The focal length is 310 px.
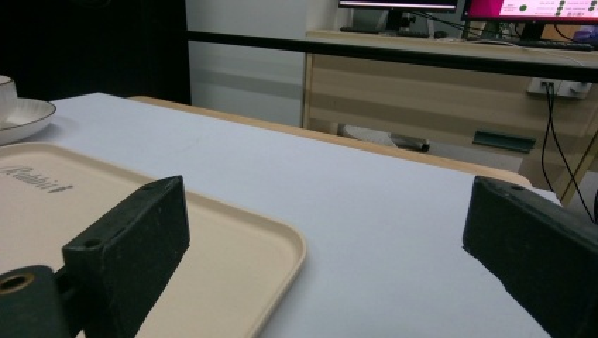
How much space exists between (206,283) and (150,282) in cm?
14.0

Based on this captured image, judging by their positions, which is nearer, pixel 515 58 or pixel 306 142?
pixel 306 142

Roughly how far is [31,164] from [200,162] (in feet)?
0.594

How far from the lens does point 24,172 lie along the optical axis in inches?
12.56

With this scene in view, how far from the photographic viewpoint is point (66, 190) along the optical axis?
11.53 inches

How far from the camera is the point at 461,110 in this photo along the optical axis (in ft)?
4.000

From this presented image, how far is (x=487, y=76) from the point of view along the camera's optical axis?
113.6 centimetres

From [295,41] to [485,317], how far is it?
1.168 m

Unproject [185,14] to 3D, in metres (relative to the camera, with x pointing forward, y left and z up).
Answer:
(1.539, 0.568, 0.786)

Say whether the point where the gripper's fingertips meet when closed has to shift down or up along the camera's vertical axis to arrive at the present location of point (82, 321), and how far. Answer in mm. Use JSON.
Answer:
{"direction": "down", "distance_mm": 22}

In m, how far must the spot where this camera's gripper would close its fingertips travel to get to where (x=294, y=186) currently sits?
0.221

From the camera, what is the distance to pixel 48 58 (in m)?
1.197

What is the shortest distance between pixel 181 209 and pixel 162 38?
5.088 ft

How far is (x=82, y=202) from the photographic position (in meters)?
0.277

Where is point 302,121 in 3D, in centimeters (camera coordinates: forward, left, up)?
(154.2, -2.4, 24.2)

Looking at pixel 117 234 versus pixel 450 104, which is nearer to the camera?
pixel 117 234

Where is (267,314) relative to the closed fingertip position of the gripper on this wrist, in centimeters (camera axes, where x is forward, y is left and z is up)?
(6.3, 2.6, -7.5)

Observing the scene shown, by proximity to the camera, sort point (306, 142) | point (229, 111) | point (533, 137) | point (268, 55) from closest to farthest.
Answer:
point (306, 142) < point (533, 137) < point (268, 55) < point (229, 111)

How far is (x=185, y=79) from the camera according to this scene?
1615 millimetres

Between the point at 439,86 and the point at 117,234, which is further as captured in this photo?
the point at 439,86

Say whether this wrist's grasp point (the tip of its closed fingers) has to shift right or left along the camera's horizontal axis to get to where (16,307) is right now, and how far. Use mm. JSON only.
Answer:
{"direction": "left", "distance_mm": 54}

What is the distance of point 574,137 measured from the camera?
1.077m

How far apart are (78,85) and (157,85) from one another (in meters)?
0.306

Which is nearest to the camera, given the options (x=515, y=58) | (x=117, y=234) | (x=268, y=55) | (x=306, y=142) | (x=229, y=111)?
(x=117, y=234)

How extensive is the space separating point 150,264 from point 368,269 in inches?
7.20

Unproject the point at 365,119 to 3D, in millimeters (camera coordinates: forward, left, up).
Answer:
(1413, -315, 235)

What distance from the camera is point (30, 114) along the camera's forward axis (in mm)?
450
